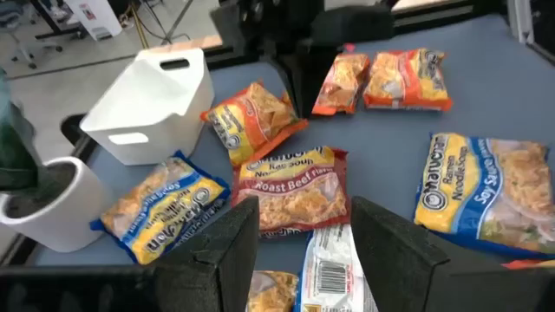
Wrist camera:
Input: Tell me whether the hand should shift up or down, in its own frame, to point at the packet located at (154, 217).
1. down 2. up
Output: 1
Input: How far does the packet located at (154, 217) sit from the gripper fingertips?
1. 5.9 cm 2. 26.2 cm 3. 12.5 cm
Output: 2
